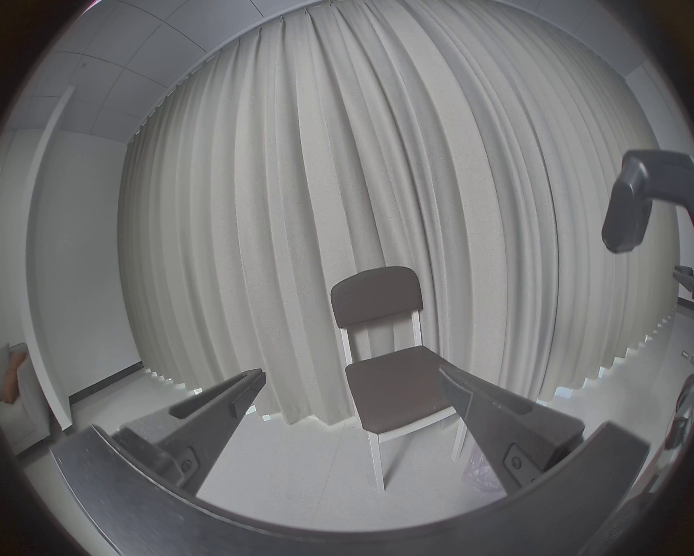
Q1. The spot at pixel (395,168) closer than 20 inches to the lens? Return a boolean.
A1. false

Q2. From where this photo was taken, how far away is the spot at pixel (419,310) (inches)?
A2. 32.4

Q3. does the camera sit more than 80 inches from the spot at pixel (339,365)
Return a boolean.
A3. false

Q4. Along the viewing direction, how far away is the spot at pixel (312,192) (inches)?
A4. 30.7

